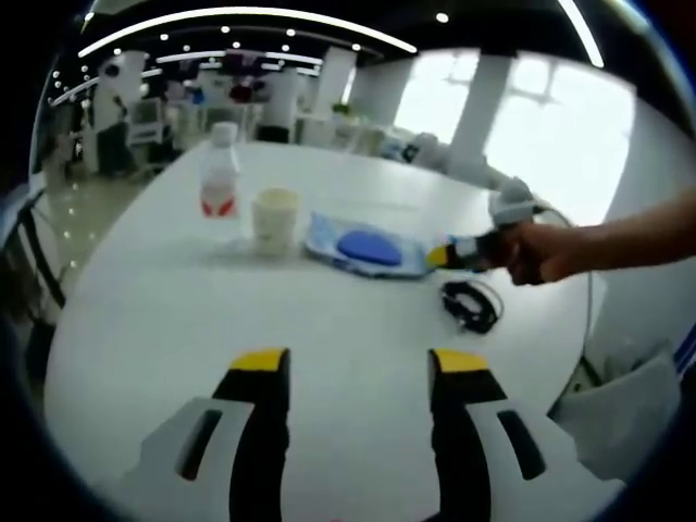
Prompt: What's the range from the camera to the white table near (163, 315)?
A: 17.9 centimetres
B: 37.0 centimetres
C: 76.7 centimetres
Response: A

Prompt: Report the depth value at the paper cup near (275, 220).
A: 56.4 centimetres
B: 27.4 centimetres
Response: B

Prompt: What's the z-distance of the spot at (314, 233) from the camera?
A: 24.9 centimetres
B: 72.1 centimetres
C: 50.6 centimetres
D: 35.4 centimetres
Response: D

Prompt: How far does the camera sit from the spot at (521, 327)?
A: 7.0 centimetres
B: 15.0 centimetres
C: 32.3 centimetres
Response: C

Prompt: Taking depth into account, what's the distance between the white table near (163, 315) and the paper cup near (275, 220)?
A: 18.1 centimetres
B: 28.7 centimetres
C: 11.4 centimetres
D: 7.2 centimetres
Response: A

